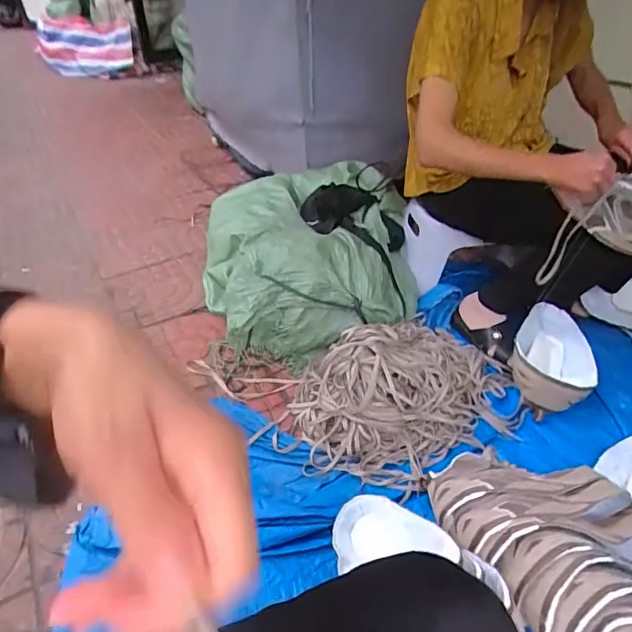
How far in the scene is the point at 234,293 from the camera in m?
1.019

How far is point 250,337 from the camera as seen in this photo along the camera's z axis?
3.493ft

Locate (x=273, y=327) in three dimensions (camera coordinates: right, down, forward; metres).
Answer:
(-0.092, 0.025, 1.036)

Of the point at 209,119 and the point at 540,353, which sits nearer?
the point at 540,353

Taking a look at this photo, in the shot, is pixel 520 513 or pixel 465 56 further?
pixel 465 56

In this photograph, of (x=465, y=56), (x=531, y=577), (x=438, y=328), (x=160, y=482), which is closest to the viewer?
(x=160, y=482)

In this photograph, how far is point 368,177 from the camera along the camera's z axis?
4.197ft

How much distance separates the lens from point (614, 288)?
1.053 meters

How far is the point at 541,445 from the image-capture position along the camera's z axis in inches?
35.64

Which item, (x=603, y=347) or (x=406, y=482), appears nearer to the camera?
(x=406, y=482)

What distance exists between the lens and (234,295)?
101.6 centimetres

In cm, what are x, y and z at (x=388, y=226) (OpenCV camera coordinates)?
(19.2, -23.7, 126.8)

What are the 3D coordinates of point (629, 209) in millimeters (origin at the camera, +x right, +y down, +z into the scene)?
(547, -186, 830)

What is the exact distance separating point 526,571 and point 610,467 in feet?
1.032

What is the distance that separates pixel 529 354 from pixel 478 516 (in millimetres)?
430

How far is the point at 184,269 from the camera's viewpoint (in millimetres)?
1419

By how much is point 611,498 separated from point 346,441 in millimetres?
420

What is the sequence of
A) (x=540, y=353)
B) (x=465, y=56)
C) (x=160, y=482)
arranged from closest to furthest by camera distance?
(x=160, y=482) → (x=465, y=56) → (x=540, y=353)

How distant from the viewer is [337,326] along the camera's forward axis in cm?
103.5

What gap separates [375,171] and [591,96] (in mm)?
514

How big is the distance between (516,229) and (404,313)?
29.9 centimetres

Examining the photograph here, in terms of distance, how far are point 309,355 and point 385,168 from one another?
1.847ft

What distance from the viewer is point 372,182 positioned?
1.271 m
